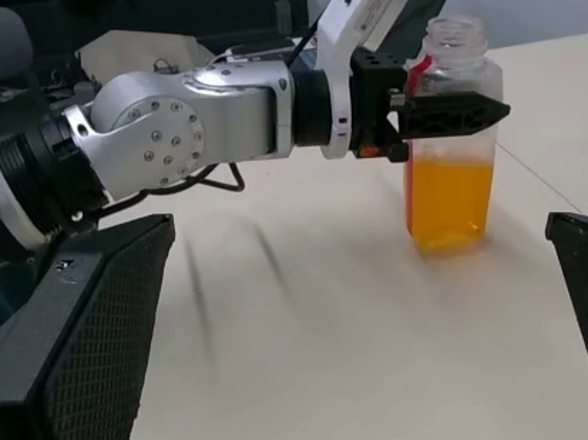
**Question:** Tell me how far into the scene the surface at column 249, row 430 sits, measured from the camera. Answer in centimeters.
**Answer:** 31.0 cm

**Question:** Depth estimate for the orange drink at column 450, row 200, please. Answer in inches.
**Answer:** 15.3 in

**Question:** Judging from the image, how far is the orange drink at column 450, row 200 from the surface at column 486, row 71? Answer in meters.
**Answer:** 0.090 m

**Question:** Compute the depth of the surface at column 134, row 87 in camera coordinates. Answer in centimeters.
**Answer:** 29.8 cm

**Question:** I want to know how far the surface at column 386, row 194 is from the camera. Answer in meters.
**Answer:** 0.483 m

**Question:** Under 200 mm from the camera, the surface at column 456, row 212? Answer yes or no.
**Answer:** no

